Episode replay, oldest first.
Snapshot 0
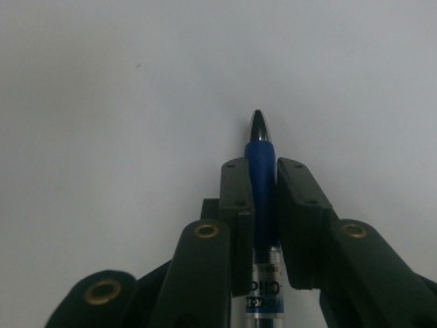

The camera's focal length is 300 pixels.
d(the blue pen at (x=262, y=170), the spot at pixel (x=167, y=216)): 4.1 cm
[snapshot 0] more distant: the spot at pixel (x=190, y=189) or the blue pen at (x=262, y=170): the spot at pixel (x=190, y=189)
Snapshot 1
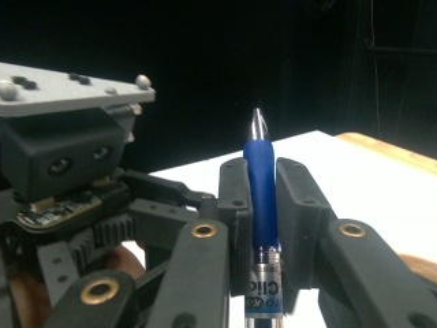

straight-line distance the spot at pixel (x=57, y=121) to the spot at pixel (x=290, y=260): 11.2 cm
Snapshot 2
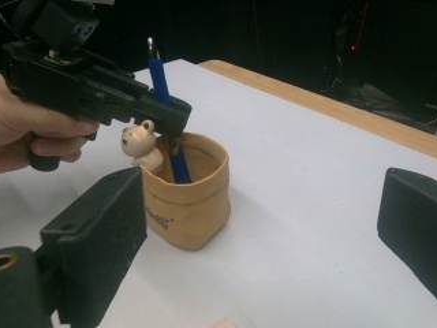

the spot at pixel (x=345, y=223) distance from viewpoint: 28.2 cm
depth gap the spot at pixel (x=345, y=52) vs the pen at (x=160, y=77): 165.4 cm
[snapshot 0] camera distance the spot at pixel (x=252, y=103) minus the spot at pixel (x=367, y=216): 2.5 cm
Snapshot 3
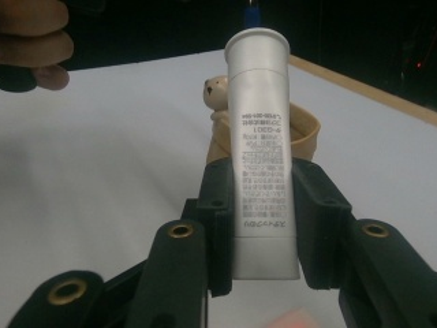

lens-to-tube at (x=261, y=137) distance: 8.6 cm
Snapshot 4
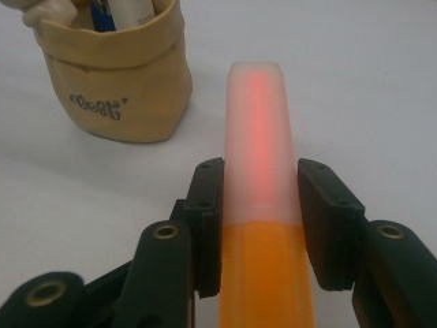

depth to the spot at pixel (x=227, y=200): 8.6 cm
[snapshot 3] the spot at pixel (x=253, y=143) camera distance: 8.6 cm
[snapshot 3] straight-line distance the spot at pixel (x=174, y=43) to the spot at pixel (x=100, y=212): 97.0 cm
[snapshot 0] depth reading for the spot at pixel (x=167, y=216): 11.1 cm
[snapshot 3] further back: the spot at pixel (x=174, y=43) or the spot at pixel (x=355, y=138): the spot at pixel (x=174, y=43)
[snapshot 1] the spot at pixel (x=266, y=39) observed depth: 110.2 cm
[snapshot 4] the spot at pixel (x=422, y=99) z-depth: 22.0 cm
